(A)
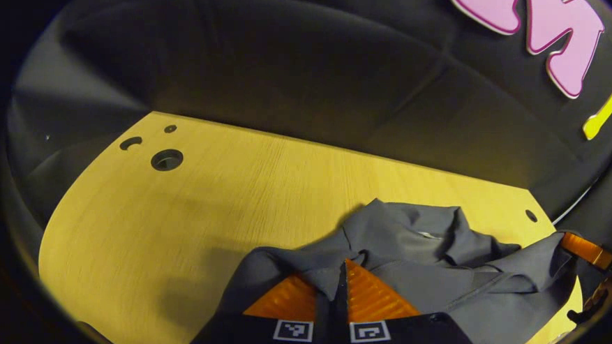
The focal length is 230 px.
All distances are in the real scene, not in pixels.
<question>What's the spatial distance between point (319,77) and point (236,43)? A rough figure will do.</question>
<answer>Roughly 126 mm.</answer>
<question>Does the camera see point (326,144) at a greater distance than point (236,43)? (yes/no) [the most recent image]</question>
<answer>Yes.</answer>
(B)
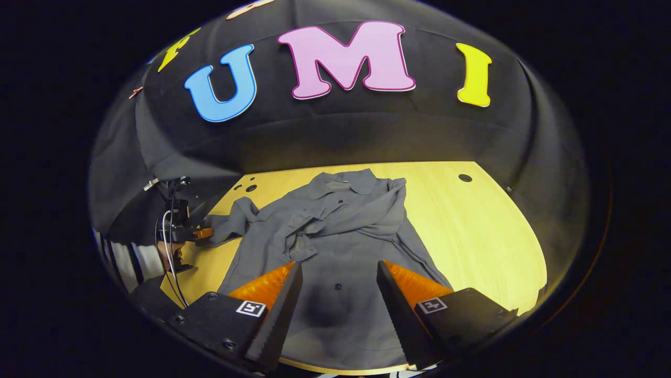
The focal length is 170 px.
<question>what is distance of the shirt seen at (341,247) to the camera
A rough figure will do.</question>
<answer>Roughly 356 mm.</answer>
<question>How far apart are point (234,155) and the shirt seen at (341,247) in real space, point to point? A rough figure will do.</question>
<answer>Roughly 599 mm.</answer>
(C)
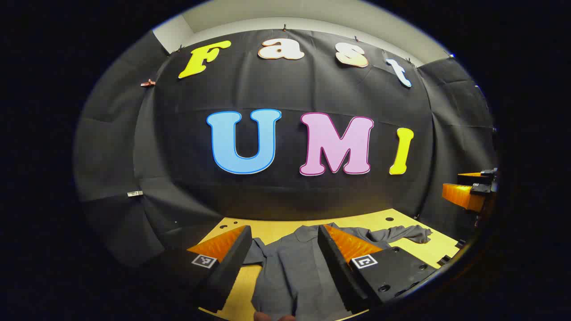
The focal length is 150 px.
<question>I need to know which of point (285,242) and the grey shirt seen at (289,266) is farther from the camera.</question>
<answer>Point (285,242).</answer>
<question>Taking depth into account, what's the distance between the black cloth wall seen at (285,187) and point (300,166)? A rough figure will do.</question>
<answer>Roughly 129 mm.</answer>
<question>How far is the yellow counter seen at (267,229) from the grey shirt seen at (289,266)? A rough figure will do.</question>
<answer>Roughly 302 mm.</answer>
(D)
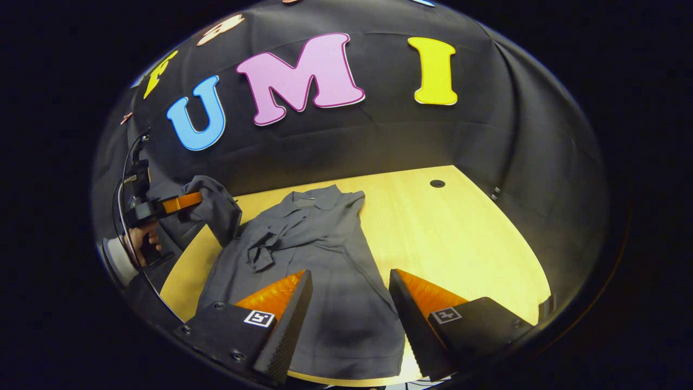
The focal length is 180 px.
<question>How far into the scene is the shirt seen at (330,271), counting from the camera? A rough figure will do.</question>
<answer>Roughly 329 mm.</answer>
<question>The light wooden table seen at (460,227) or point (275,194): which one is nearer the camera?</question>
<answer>The light wooden table seen at (460,227).</answer>
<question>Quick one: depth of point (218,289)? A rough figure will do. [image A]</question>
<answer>Roughly 177 mm.</answer>
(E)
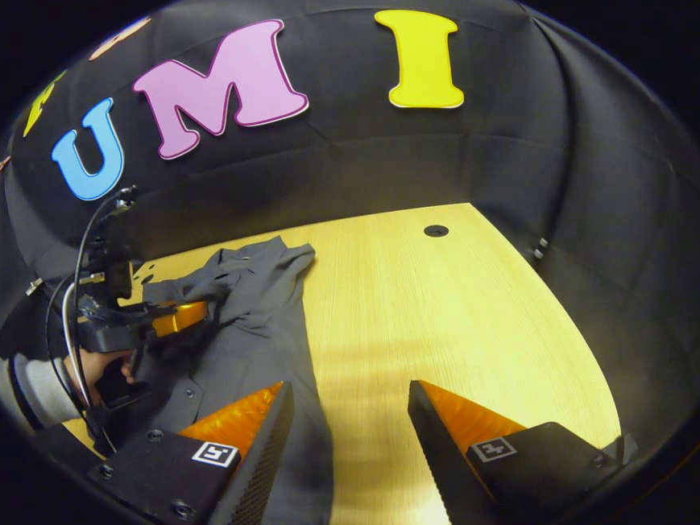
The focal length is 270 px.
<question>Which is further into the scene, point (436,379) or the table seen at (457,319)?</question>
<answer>The table seen at (457,319).</answer>
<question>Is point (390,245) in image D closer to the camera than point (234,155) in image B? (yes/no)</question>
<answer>Yes.</answer>
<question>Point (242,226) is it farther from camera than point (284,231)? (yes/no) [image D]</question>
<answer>Yes.</answer>
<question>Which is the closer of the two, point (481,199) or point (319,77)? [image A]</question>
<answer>Point (319,77).</answer>
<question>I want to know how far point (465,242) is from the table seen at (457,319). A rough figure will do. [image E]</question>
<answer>Roughly 216 mm.</answer>
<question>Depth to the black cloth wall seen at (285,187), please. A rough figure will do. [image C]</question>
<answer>Roughly 656 mm.</answer>
